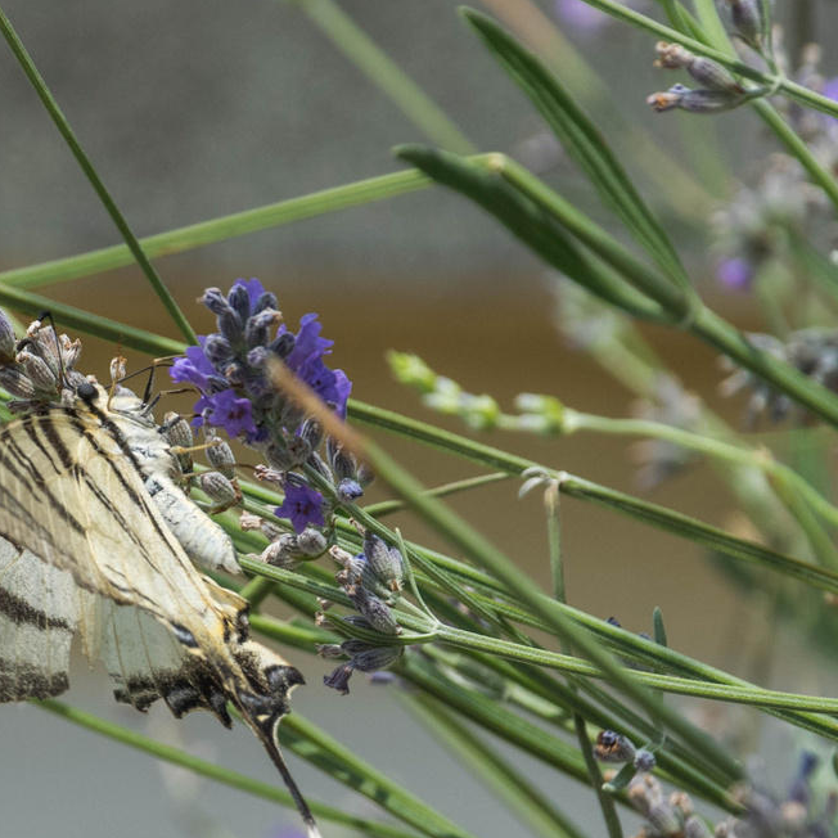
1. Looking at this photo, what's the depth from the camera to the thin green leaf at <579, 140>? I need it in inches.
7.6 inches
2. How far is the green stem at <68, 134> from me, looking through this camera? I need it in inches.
7.7 inches
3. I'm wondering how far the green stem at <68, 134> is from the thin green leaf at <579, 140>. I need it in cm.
5.9 centimeters
